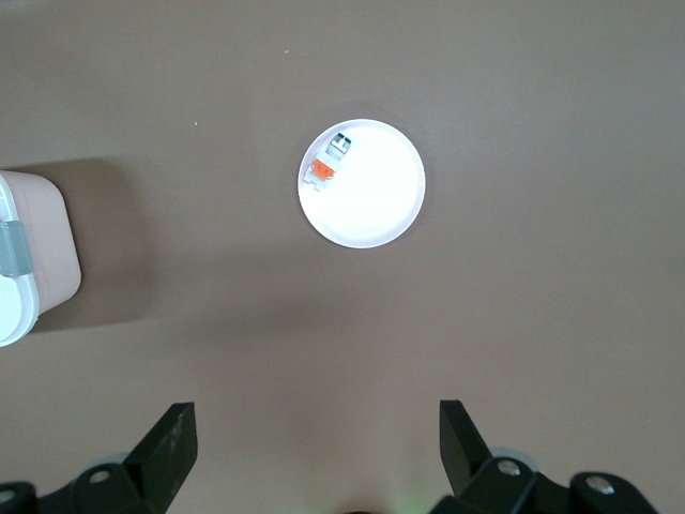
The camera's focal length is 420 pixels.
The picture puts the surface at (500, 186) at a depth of 61.2 centimetres.
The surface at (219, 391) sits 67.7 centimetres from the camera.
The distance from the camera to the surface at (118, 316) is 65.7 centimetres.
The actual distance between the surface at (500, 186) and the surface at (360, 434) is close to 45.4 centimetres.
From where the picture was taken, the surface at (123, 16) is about 58.0 centimetres away.
